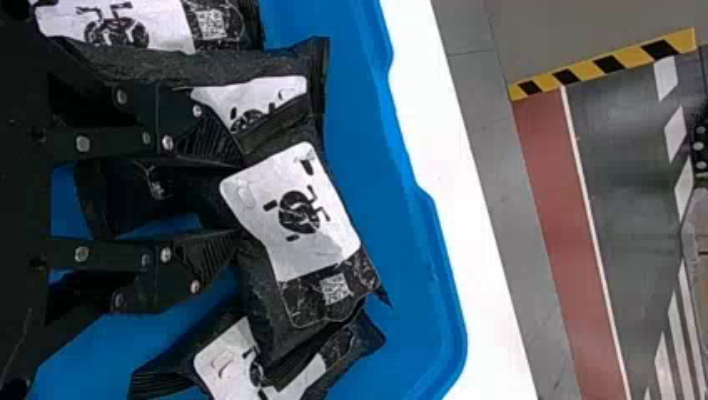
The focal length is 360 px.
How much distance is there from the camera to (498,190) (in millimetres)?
1941

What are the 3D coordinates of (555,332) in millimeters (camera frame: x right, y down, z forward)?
(1256, 841, 2243)

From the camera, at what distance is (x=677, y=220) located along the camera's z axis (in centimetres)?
525.7

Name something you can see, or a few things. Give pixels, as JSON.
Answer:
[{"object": "black packet", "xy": [301, 217]}]

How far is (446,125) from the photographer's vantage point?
36.9 cm

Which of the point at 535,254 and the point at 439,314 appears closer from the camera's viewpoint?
the point at 439,314

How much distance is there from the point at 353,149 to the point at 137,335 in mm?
157

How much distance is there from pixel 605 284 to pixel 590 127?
4.339ft

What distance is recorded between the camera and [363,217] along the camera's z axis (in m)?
0.244

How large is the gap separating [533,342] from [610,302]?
147.7 centimetres

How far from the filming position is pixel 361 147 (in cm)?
23.0

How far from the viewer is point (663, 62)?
567.3 centimetres

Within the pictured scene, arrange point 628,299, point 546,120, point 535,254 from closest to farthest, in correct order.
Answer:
point 535,254
point 546,120
point 628,299

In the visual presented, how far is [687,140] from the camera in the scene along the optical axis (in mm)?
6524

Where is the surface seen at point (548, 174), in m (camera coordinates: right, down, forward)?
(1.308, -0.166, 2.423)

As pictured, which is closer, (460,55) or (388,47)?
(388,47)

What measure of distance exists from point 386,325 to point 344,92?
0.529ft

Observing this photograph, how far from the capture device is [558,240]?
2.429m
